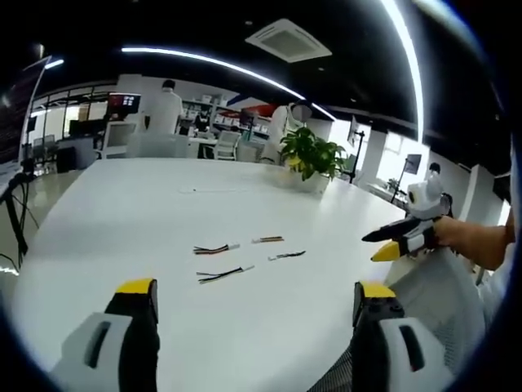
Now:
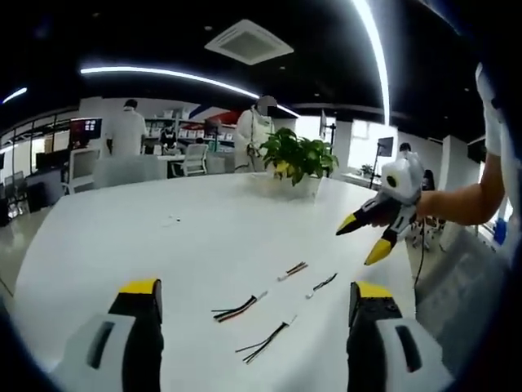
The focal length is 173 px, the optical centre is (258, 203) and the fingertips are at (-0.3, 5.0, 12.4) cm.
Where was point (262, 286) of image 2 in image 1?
[237, 240]
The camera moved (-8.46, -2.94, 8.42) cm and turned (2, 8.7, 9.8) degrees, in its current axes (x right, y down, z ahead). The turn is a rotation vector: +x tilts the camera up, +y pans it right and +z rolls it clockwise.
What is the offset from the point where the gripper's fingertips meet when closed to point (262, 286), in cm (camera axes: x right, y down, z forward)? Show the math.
Same point in image 1: (237, 240)
Lens distortion: small
With the camera's turn undone = (237, 240) rotated by (-2, -8.7, -9.8) degrees = (217, 253)
Parallax in x = 217 - 262 = -45 px
Pixels from centre = 217 - 258 = -41 px
Depth = (focal length * move right - pixels from centre * move ahead) / parallax = (173 * (-8.46) - (-41) * 8.42) / (-45) = (-1463.58 - (-345.22)) / (-45) = -1118.36 / (-45) = 24.9 cm
Right of the camera: about 0.6 cm
Down from the camera: about 13.2 cm
From the fingertips = (right, down, depth) - fingertips = (0.6, 13.2, 24.9) - (-0.3, 5.0, 12.4) = (0.9, 8.2, 12.5) cm
Between the fingers? no
